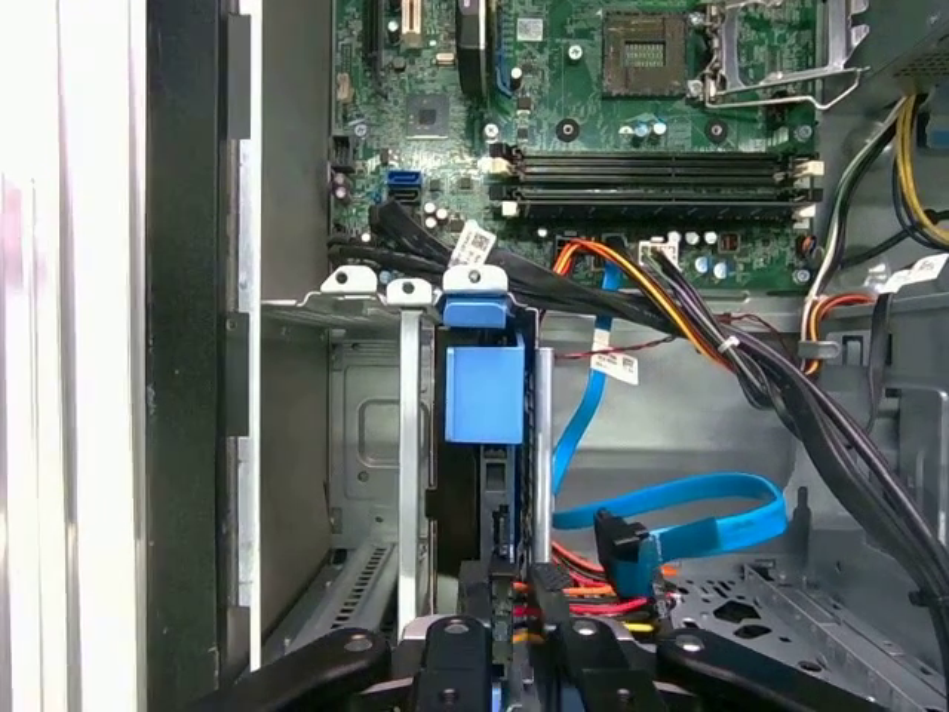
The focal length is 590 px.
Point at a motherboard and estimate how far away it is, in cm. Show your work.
Location: (552, 122)
Edge pixels: (334, 146), (814, 146)
Size in pixels = 814 - 334 = 480 px
Physical size ~ 24.1 cm
Depth = focal length * physical size / size in pixels = 590 * 24.1 / 480 = 29.6 cm
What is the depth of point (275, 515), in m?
0.22
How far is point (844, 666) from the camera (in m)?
0.21
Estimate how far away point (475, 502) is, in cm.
16.5
